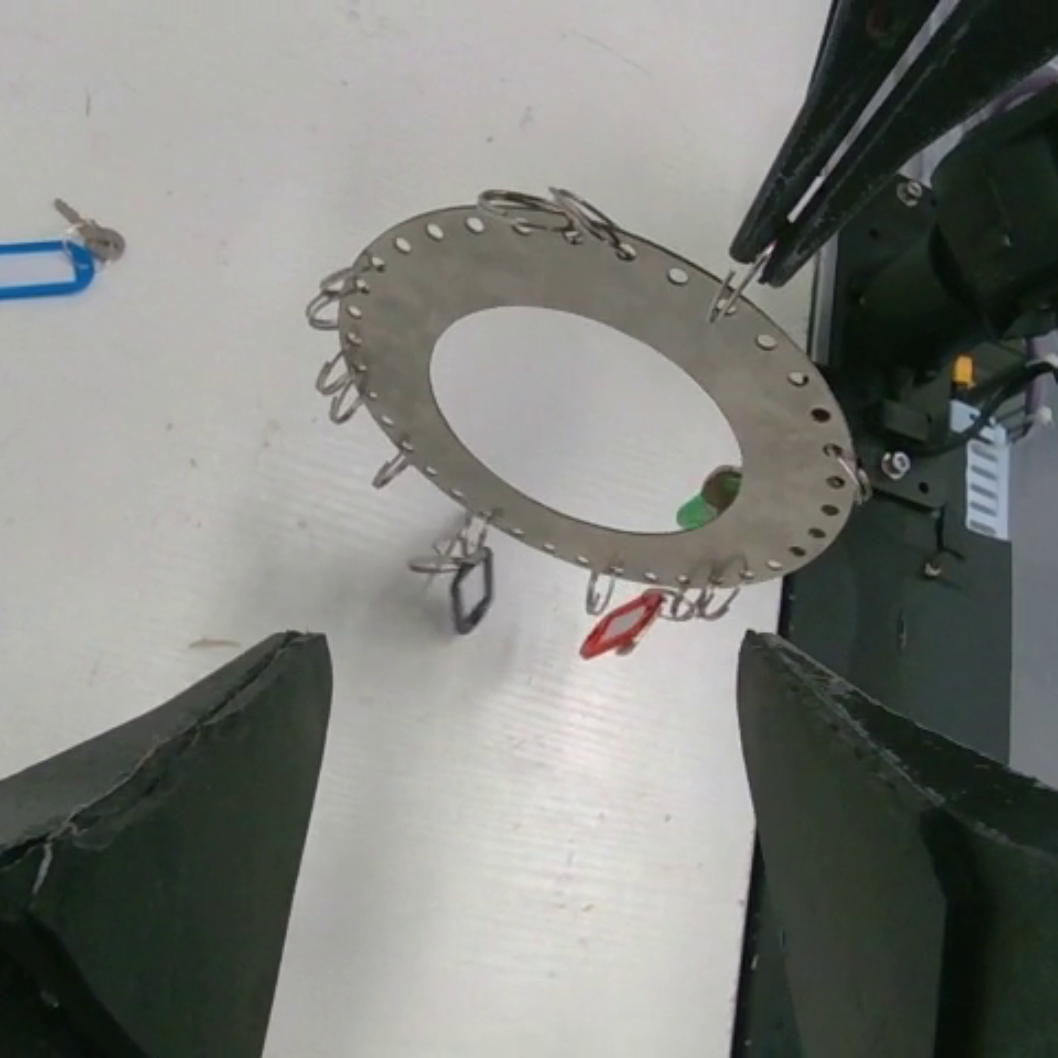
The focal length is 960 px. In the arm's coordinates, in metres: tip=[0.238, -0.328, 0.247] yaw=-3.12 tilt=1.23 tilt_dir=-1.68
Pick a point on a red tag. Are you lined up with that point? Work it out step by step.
Red tag: at (627, 622)
Going straight down, the gripper lands at: (325, 774)
Gap right in the image ≈ 0.122 m
Gap up in the image ≈ 0.067 m
Image right, in the arm's axes = (cos(yaw), sin(yaw)) = (cos(-3.12), sin(-3.12)) = (-1.000, -0.022)
Image up, in the arm's axes = (-sin(yaw), cos(yaw)) = (0.022, -1.000)
Move = gap right * image right + gap up * image up = 0.122 * (-1.000, -0.022) + 0.067 * (0.022, -1.000) = (-0.121, -0.070) m
Goal = tip + move = (0.238, -0.328) + (-0.121, -0.070) = (0.117, -0.398) m
Length of the move = sqrt((-0.121)^2 + (-0.070)^2) = 0.140 m
Lined up (within 0.02 m)? 0.140 >= 0.02, so no
